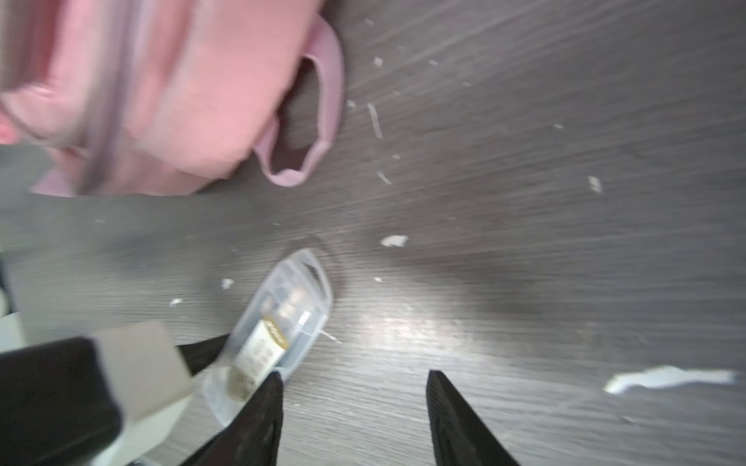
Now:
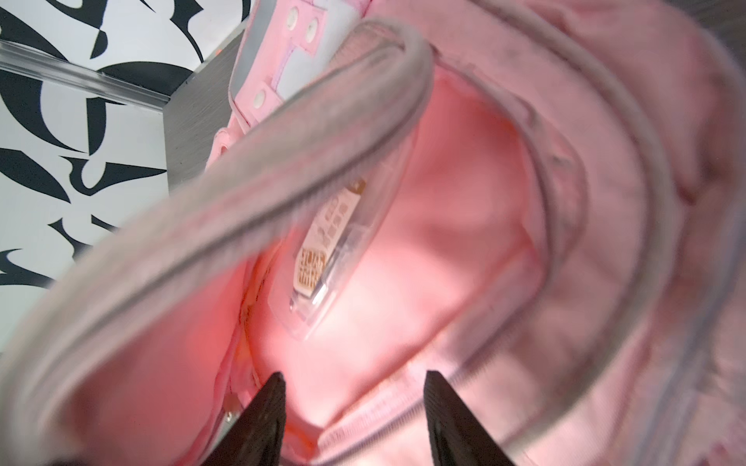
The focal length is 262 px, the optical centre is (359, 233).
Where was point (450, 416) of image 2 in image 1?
on the gripper
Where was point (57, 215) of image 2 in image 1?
out of view
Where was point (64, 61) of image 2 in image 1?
out of view
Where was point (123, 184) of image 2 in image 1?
out of view
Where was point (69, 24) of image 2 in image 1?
out of view
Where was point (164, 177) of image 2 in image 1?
out of view
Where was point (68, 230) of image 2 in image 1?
out of view
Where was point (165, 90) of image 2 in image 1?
out of view
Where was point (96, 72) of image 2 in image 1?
out of view
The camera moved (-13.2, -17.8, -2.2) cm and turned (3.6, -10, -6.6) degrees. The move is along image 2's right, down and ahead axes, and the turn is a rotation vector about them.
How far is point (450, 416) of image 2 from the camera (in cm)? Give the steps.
Match in image 1: it moves with the camera, so can't triangulate
Depth by eye ≈ 7.0 cm
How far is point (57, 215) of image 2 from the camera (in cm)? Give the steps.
Match in image 1: out of view, so can't triangulate
Depth by eye ≈ 49.0 cm
